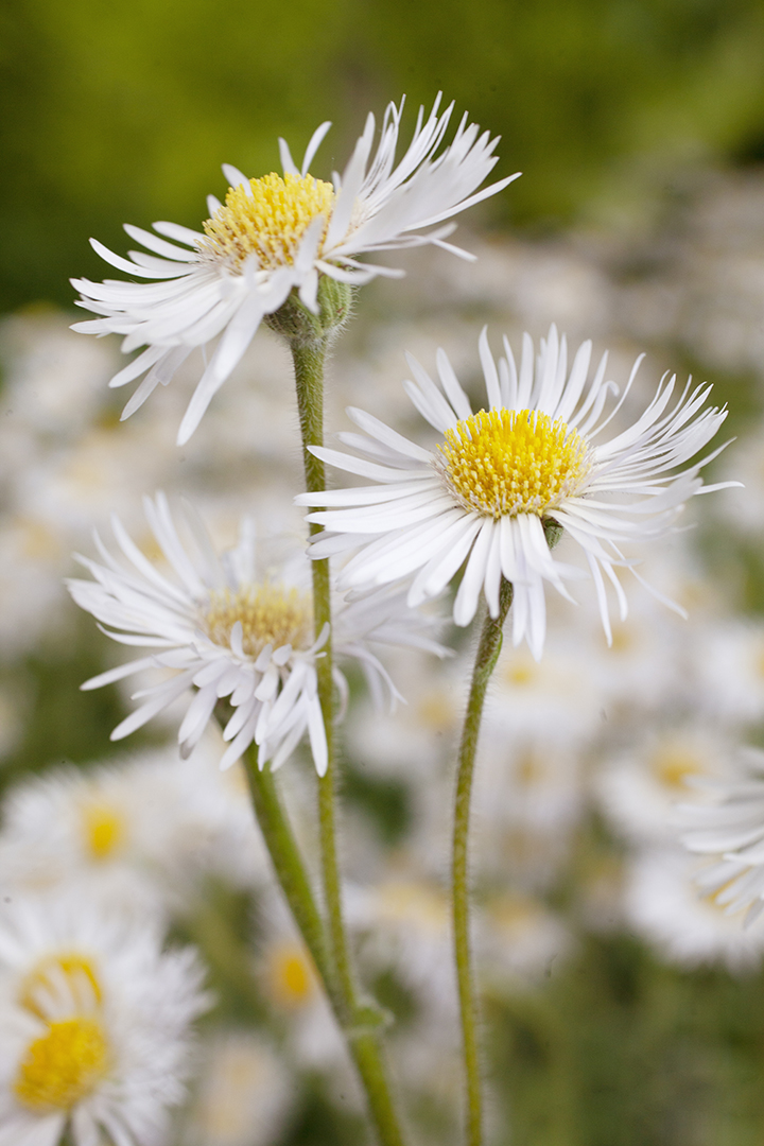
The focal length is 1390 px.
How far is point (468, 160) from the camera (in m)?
0.11
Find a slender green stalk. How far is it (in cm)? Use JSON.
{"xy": [325, 664], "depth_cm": 12.2}
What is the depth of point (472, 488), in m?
0.12
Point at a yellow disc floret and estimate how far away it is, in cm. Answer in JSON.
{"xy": [514, 462], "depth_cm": 11.9}
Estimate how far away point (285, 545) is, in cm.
14.9
